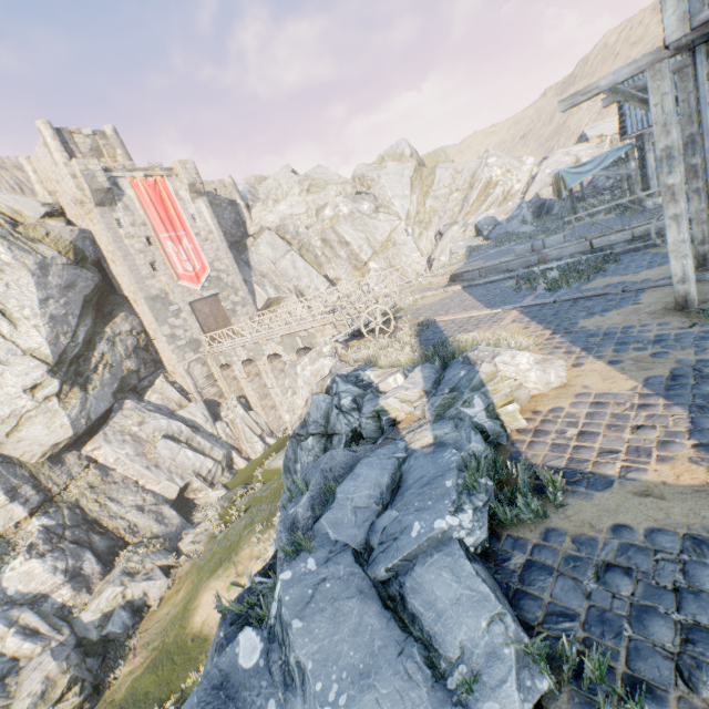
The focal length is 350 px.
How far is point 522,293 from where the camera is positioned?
11148mm

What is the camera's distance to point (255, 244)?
36.0m

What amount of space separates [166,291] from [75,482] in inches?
548

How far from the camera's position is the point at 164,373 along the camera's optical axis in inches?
1095

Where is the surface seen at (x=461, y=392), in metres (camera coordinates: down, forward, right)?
(0.57, 5.30, 1.60)

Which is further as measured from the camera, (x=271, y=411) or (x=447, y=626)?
(x=271, y=411)

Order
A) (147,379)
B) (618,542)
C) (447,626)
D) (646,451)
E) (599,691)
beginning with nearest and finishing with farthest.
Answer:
(599,691)
(447,626)
(618,542)
(646,451)
(147,379)

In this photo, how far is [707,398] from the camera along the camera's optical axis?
4.14 m

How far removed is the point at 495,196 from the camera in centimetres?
3162

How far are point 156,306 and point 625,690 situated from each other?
97.1ft

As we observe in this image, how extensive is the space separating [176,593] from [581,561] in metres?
18.9

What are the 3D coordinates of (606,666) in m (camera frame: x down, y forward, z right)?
(1.89, 2.15, 1.53)

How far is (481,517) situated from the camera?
3.46 metres

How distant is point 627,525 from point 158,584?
20.2 metres

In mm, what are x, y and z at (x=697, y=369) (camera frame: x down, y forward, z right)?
(198, 4684, 4530)

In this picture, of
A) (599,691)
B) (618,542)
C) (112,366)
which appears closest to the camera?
(599,691)

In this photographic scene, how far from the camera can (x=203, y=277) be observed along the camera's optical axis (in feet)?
96.4

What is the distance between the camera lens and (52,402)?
20172 millimetres

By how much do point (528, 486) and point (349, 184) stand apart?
4173cm

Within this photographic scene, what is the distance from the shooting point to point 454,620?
264 centimetres

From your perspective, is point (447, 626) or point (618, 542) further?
point (618, 542)

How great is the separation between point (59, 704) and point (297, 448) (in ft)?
43.1
